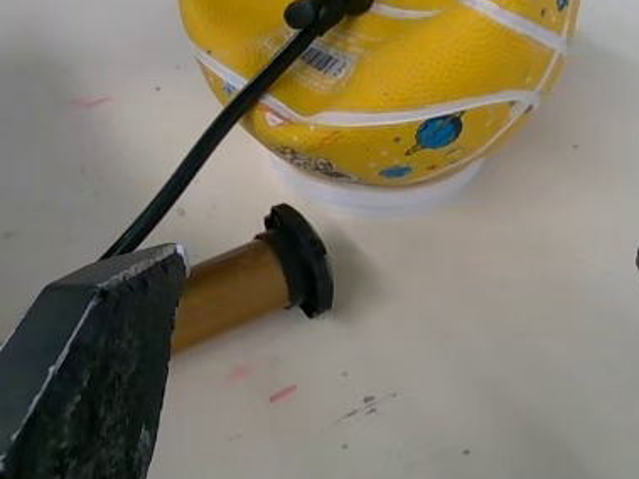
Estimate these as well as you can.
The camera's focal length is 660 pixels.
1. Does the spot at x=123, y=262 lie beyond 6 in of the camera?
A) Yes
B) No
B) No
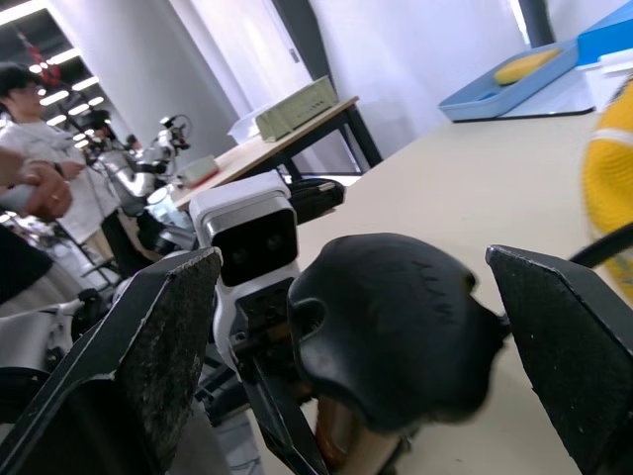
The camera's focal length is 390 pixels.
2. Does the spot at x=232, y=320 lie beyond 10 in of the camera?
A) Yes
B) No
B) No
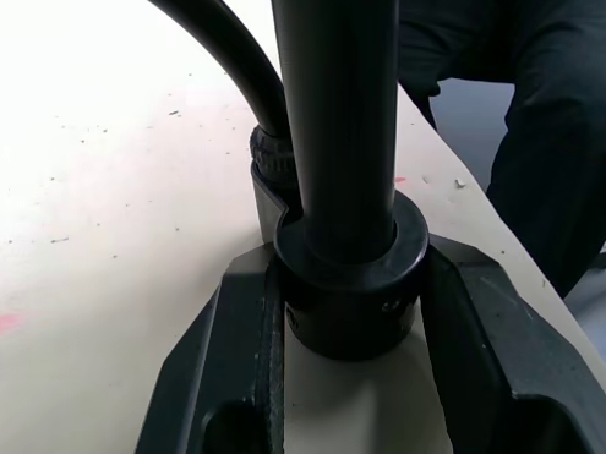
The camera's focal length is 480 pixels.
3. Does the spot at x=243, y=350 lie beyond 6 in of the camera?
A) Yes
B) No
B) No
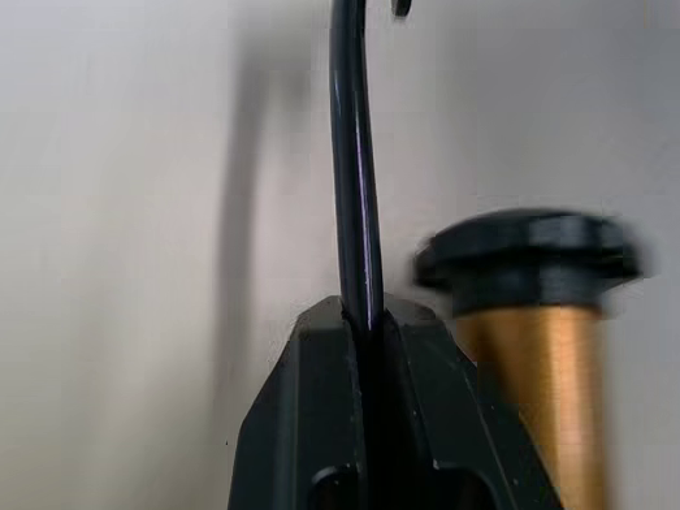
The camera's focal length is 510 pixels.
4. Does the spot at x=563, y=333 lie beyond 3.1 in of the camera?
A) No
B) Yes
B) Yes
